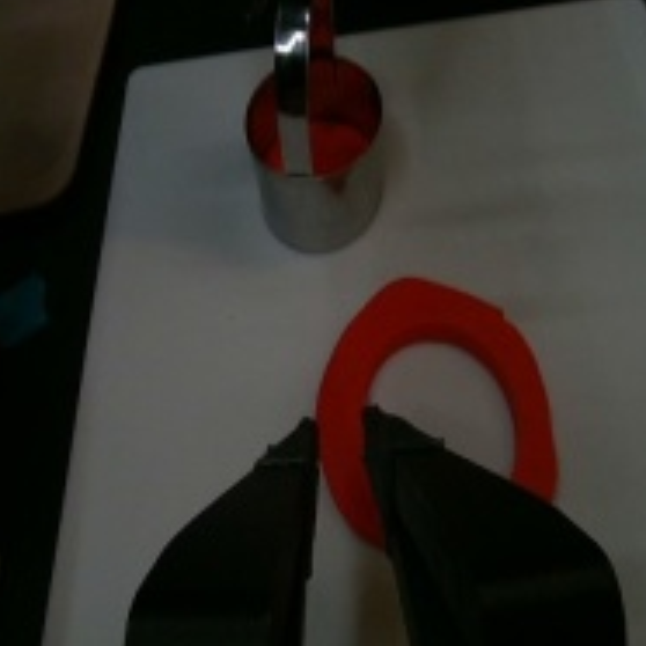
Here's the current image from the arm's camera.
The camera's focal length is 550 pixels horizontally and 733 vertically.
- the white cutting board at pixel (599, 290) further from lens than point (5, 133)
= no
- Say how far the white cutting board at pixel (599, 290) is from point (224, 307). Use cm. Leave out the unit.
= 14.8
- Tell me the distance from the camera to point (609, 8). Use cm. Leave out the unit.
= 27.2
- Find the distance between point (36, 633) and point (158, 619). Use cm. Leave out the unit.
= 14.2
